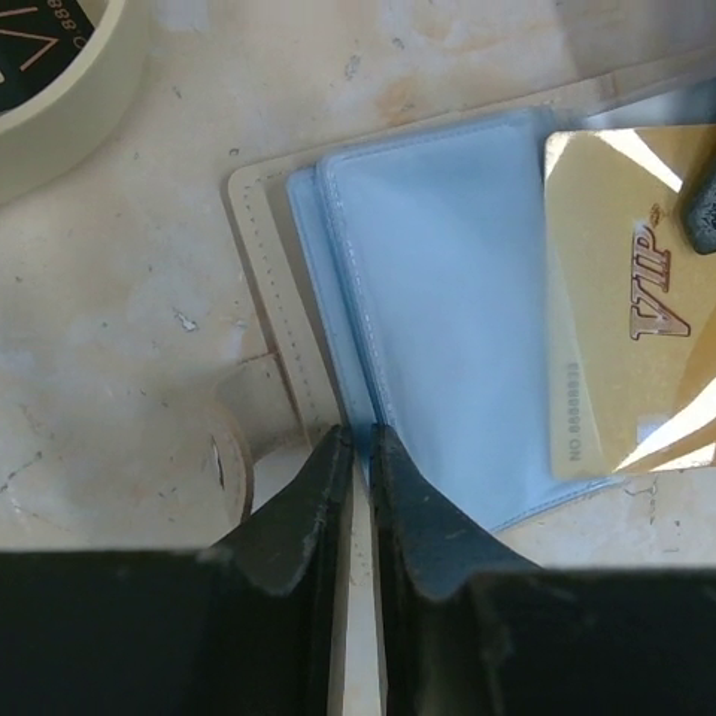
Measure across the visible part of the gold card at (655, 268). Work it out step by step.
Physical size ~ 8.5 cm
Edge pixels: (652, 129), (661, 468)
Size in the image = sqrt((661 - 652)**2 + (468 - 129)**2) = 339 px
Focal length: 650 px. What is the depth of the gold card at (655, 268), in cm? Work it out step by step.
Distance = focal length * physical size / size in the image = 650 * 8.5 / 339 = 16.3 cm
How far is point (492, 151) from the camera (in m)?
0.150
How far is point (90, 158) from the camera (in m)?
0.140
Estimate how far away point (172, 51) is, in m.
0.142
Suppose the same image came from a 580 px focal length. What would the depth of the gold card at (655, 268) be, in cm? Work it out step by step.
Distance = focal length * physical size / size in the image = 580 * 8.5 / 339 = 14.5 cm
